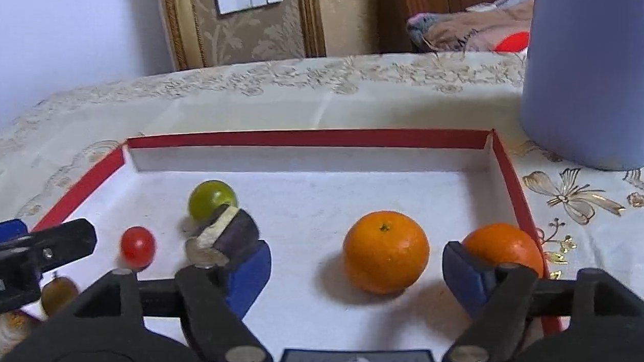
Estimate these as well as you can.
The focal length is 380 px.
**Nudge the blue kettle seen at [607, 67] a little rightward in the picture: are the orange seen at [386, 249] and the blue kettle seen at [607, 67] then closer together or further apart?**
further apart

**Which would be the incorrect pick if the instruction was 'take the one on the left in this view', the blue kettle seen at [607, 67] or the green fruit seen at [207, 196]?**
the blue kettle

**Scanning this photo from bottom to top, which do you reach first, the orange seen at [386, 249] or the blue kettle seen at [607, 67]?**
the orange

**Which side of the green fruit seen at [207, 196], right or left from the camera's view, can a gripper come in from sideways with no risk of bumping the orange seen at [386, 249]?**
left

